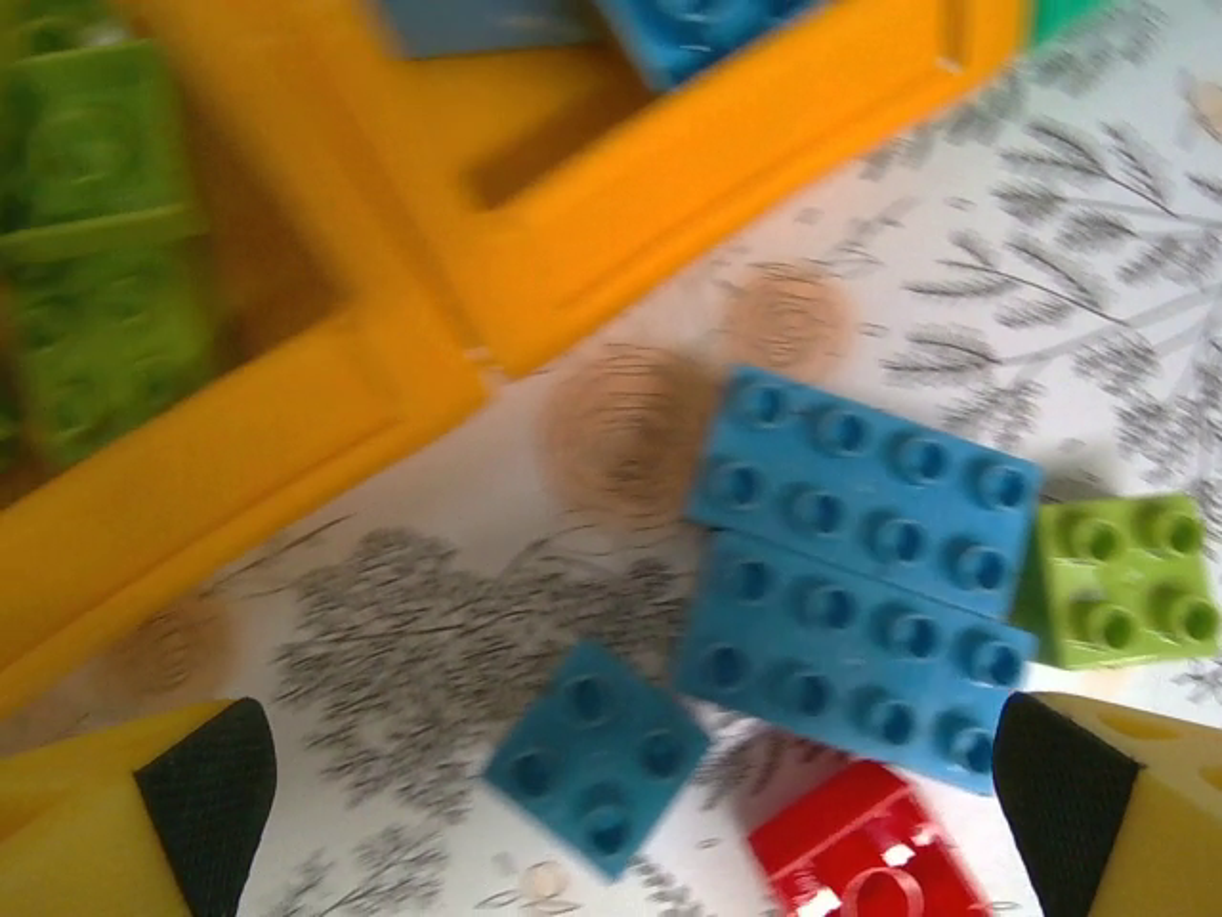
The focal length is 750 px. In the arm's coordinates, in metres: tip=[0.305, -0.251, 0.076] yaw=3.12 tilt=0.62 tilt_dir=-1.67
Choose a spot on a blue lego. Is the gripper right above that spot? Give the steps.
Blue lego: at (863, 667)
Spot straight below the gripper: (619, 688)
Offset right in the picture ≈ 0.045 m
Offset up in the picture ≈ 0.003 m
Picture right, in the arm's axes = (cos(yaw), sin(yaw)) = (cos(3.12), sin(3.12)) = (-1.000, 0.022)
Picture up, in the arm's axes = (-sin(yaw), cos(yaw)) = (-0.022, -1.000)
Move = offset right × picture right + offset up × picture up = 0.045 × (-1.000, 0.022) + 0.003 × (-0.022, -1.000) = (-0.045, -0.002) m
New position = tip + move = (0.305, -0.251) + (-0.045, -0.002) = (0.260, -0.253) m
Length of the move = √((-0.045)² + (-0.002)²) = 0.045 m
Lined up (within 0.02 m)? 0.045 ≥ 0.02, so no
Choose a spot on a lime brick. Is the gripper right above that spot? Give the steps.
Lime brick: at (1114, 591)
Spot straight below the gripper: (619, 688)
Offset right in the picture ≈ 0.095 m
Offset up in the picture ≈ 0.015 m
Picture right, in the arm's axes = (cos(yaw), sin(yaw)) = (cos(3.12), sin(3.12)) = (-1.000, 0.022)
Picture up, in the arm's axes = (-sin(yaw), cos(yaw)) = (-0.022, -1.000)
Move = offset right × picture right + offset up × picture up = 0.095 × (-1.000, 0.022) + 0.015 × (-0.022, -1.000) = (-0.095, -0.013) m
New position = tip + move = (0.305, -0.251) + (-0.095, -0.013) = (0.210, -0.264) m
Length of the move = √((-0.095)² + (-0.013)²) = 0.096 m
Lined up (within 0.02 m)? 0.096 ≥ 0.02, so no
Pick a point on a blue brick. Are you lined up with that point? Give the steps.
Blue brick: at (604, 749)
Spot straight below the gripper: (619, 688)
Offset right in the picture ≈ -0.003 m
Offset up in the picture ≈ -0.011 m
Picture right, in the arm's axes = (cos(yaw), sin(yaw)) = (cos(3.12), sin(3.12)) = (-1.000, 0.022)
Picture up, in the arm's axes = (-sin(yaw), cos(yaw)) = (-0.022, -1.000)
Move = offset right × picture right + offset up × picture up = -0.003 × (-1.000, 0.022) + (-0.011) × (-0.022, -1.000) = (0.003, 0.011) m
New position = tip + move = (0.305, -0.251) + (0.003, 0.011) = (0.308, -0.240) m
Length of the move = √(0.003² + 0.011²) = 0.011 m
Lined up (within 0.02 m)? 0.011 < 0.02, so yes
